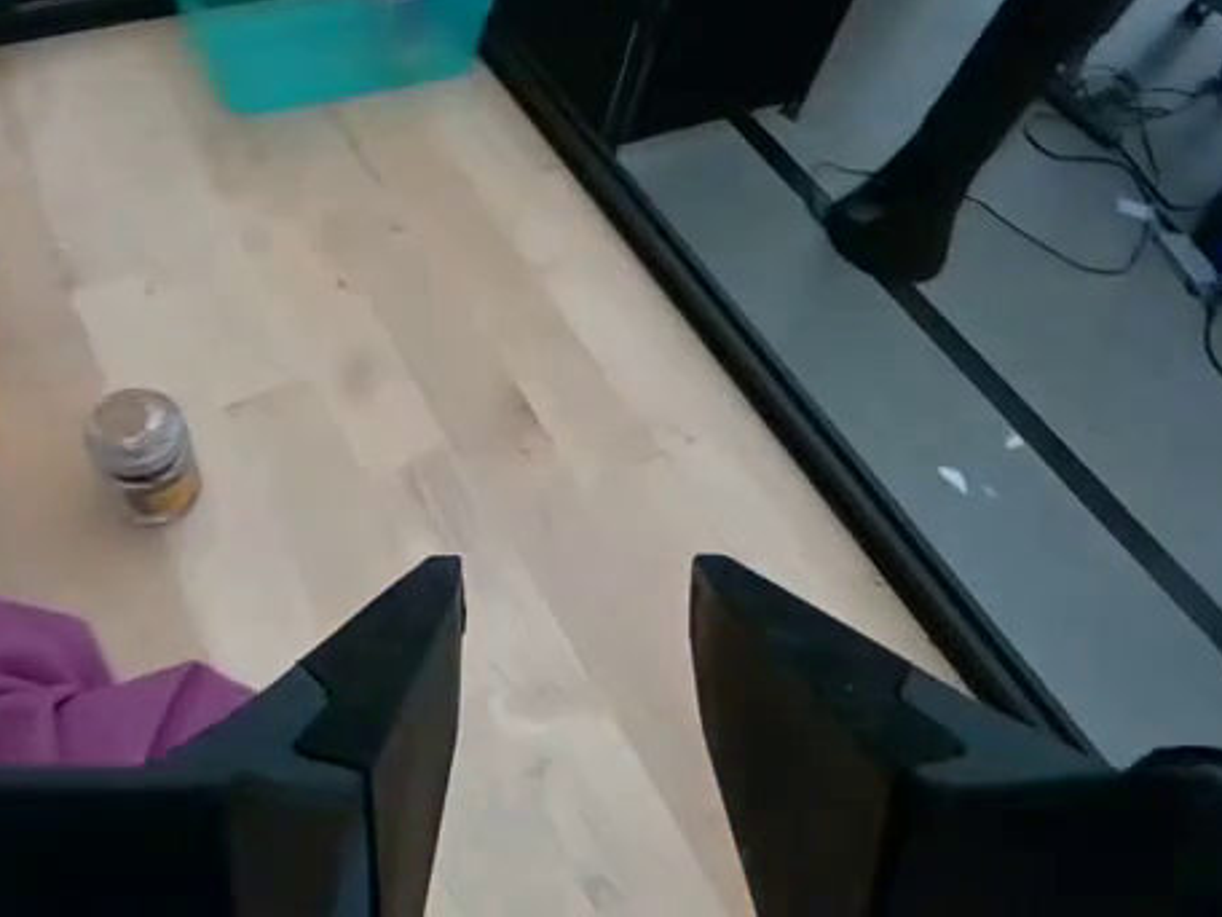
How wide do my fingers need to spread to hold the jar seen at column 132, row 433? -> approx. 36 mm
